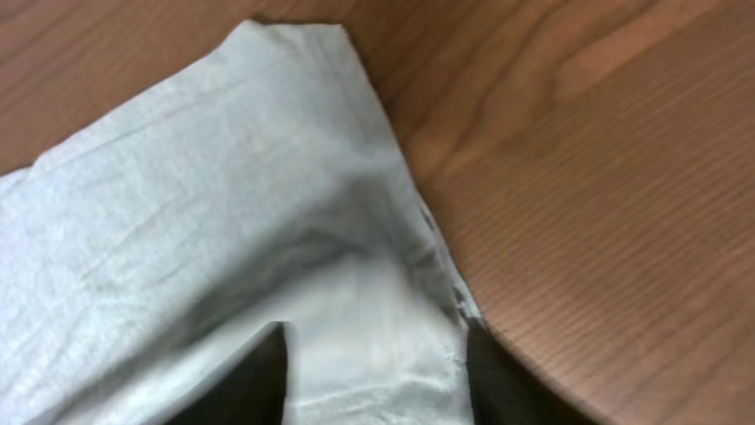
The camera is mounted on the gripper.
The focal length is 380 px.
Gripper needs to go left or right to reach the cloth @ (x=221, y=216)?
Left
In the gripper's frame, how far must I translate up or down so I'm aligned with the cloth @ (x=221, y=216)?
Down: 26 mm
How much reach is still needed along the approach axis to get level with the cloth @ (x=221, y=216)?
132 mm
